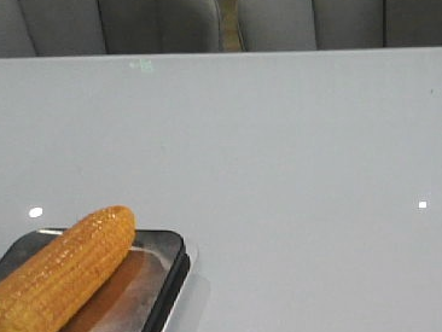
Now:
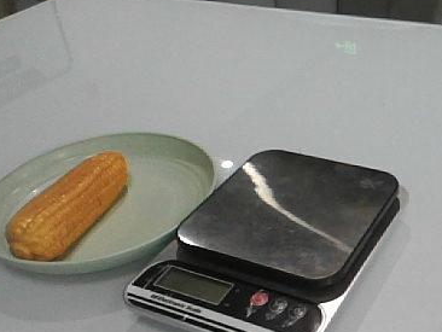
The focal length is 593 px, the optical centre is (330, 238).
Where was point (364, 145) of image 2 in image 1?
[148, 199]
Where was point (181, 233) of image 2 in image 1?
out of view
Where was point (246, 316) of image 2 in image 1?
out of view
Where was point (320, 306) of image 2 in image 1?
out of view
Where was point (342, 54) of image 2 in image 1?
[112, 102]
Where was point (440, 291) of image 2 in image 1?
out of view
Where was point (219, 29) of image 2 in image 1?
out of view
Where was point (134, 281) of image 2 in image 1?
out of view
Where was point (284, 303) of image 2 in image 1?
out of view
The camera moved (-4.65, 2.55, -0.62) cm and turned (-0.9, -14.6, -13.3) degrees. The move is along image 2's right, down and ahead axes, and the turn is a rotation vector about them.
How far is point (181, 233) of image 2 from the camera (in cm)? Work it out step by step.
Same point in image 1: out of view, so can't triangulate
Depth by eye ≈ 44.1 cm
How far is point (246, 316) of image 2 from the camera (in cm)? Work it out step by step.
Same point in image 1: out of view, so can't triangulate
Depth by eye ≈ 39.0 cm
